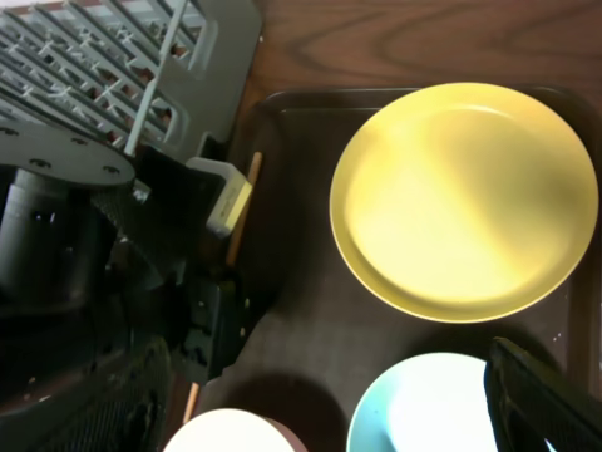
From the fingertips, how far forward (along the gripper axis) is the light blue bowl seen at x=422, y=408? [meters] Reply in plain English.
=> Along the gripper's pointing direction, the light blue bowl lies ahead of the fingertips by 0.13 m.
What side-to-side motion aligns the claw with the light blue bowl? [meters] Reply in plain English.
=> The arm's lateral step to align the jaws with the light blue bowl is 0.07 m to the right.
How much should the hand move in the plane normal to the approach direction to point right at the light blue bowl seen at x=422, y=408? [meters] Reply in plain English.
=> Aligning the claw with the light blue bowl seen at x=422, y=408 in gripper coordinates takes 0.07 m to the right and 0.16 m down.
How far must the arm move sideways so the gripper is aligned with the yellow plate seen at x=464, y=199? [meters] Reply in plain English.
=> The side-to-side move that centers the gripper on the yellow plate is 0.11 m to the right.
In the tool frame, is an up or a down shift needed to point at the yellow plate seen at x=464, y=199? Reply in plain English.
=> To aim directly at the yellow plate seen at x=464, y=199, the end effector must shift, in its own frame, down.
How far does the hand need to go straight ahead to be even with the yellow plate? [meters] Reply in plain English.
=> Moving straight along its axis, the tool tip reaches the level of the yellow plate after 0.22 m.
